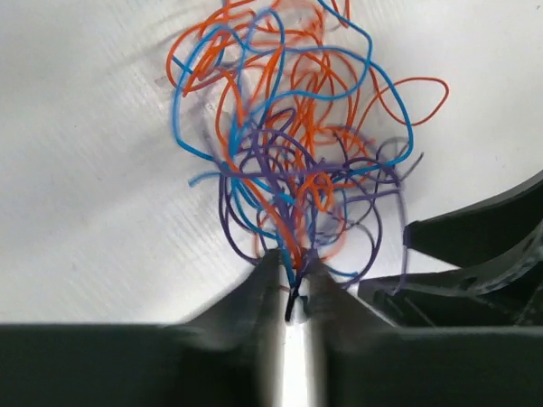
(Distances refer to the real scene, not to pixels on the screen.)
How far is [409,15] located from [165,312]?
0.808 ft

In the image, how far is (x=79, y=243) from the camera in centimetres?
20.7

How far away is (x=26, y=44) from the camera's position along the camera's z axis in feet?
0.592

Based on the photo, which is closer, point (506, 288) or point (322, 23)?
point (506, 288)

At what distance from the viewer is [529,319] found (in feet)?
0.449

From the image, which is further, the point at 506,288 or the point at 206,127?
the point at 206,127

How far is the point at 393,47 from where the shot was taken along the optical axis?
25.4 centimetres

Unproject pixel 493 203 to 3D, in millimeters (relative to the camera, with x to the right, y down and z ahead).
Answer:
(122, 0, 204)

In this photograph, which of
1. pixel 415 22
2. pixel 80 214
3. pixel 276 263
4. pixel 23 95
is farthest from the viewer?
pixel 415 22

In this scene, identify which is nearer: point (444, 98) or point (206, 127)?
point (206, 127)

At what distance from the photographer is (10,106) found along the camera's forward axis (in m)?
0.183

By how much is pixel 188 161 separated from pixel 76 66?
0.069 m

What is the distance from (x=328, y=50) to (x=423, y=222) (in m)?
0.122

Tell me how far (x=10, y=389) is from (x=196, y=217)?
7.85 inches

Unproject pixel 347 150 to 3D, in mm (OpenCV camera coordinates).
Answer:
(51, -35, 257)

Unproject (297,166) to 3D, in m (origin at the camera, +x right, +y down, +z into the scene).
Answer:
(0.016, -0.023, 0.242)

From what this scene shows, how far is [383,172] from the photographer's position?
0.898 feet

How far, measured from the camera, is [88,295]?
215 mm

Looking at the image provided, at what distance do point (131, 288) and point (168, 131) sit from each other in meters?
0.091

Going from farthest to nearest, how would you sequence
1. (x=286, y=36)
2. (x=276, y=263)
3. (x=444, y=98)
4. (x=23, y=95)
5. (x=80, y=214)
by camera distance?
(x=444, y=98)
(x=286, y=36)
(x=80, y=214)
(x=23, y=95)
(x=276, y=263)

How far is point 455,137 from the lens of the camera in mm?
294

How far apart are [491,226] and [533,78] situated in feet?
0.612

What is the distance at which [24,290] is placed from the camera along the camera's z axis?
0.663 ft
